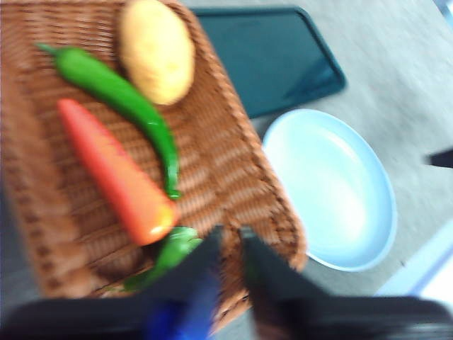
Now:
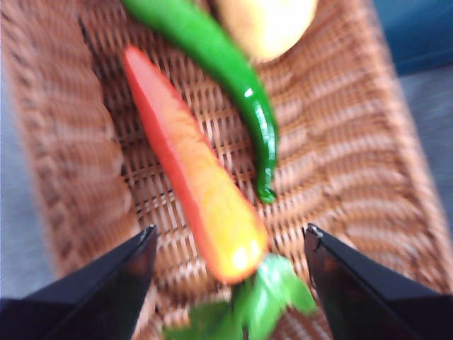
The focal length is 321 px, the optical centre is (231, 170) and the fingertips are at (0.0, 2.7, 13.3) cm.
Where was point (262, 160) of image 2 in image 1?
[169, 170]
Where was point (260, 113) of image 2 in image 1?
[164, 137]
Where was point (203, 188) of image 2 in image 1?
[128, 184]
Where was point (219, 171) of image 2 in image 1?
[139, 173]
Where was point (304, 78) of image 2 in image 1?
[191, 117]
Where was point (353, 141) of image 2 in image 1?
[227, 152]
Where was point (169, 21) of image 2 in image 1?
[92, 80]
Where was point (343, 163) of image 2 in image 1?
[224, 169]
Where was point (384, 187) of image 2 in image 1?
[249, 177]
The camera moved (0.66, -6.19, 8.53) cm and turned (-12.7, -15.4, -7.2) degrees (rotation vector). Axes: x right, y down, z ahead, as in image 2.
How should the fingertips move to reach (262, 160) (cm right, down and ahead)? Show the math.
Same point in image 1: (169, 170)
Lens distortion: small
Corrected for the turn = (169, 170) rotated by (12.7, 15.4, 7.2) degrees = (261, 95)
Disparity in y = 95 - 160 = -65 px
Pixels from centre = 95 - 170 = -75 px
Depth = (focal length * move down - pixels from centre * move ahead) / disparity = (321 * (-6.19) - (-75) * 8.53) / (-65) = (-1986.99 - (-639.75)) / (-65) = -1347.24 / (-65) = 20.7 cm
Right of the camera = (x - centre x) * depth / focal length = (262 - 231) * 20.7 / 321 = 2.0 cm
Down from the camera = (y - centre y) * depth / focal length = (160 - 170) * 20.7 / 321 = -0.6 cm
From the fingertips = (right, down, depth) - fingertips = (2.0, -0.6, 20.7) - (0.0, 2.7, 13.3) = (2.0, -3.3, 7.4) cm
Between the fingers? no
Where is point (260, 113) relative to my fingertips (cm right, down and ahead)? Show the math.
Same point in image 1: (164, 137)
Lens distortion: small
Corrected for the turn = (164, 137) rotated by (12.7, 15.4, 7.2) degrees = (260, 60)
Disparity in y = 60 - 113 = -53 px
Pixels from centre = 60 - 170 = -110 px
Depth = (focal length * move down - pixels from centre * move ahead) / disparity = (321 * (-6.19) - (-110) * 8.53) / (-53) = (-1986.99 - (-938.3)) / (-53) = -1048.69 / (-53) = 19.8 cm
Right of the camera = (x - centre x) * depth / focal length = (260 - 231) * 19.8 / 321 = 1.8 cm
Down from the camera = (y - centre y) * depth / focal length = (113 - 170) * 19.8 / 321 = -3.5 cm
From the fingertips = (right, down, depth) - fingertips = (1.8, -3.5, 19.8) - (0.0, 2.7, 13.3) = (1.8, -6.2, 6.5) cm
Between the fingers? no
